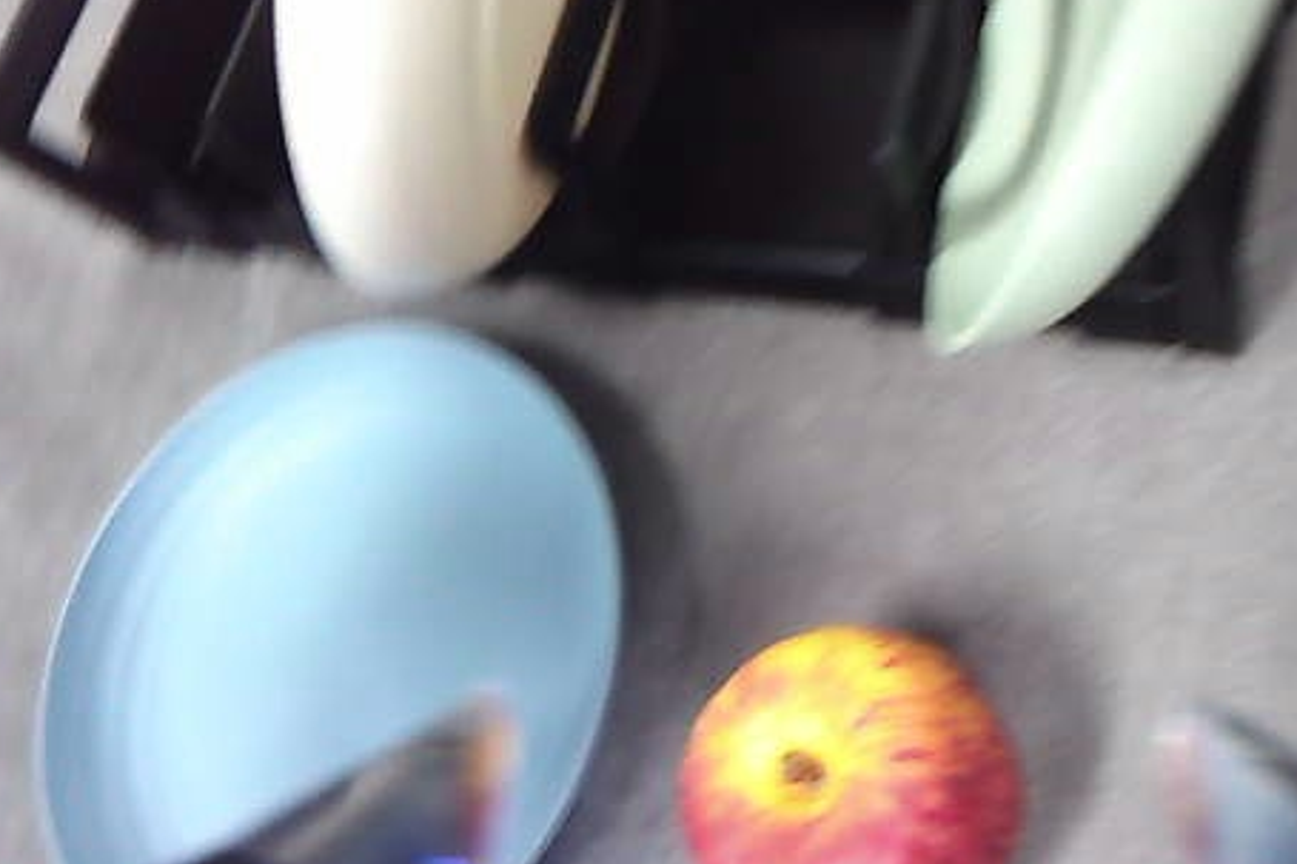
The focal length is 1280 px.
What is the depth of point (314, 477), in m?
0.411
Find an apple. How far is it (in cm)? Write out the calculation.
Pixel: (853, 788)
Edges: (691, 846), (1010, 739)
Span in the image = √((1010 − 691)² + (846 − 739)²) = 336 px
Actual span ≈ 7.1 cm
Distance = focal length × actual span / span in the image = 1280 × 7.1 / 336 = 27.0 cm
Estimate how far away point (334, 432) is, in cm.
40.9
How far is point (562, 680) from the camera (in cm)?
35.9
